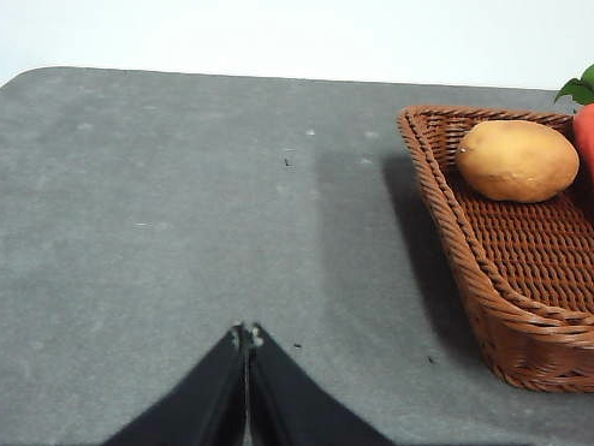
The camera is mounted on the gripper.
Depth reading at the tan potato at (522, 161)? Answer in centimetres.
=> about 39 centimeters
Quick one: is the tan potato at (522, 161) under 8 centimeters wide?
=> yes
Can you estimate how long the tan potato at (522, 161) is? Answer in centimetres.
=> about 9 centimeters
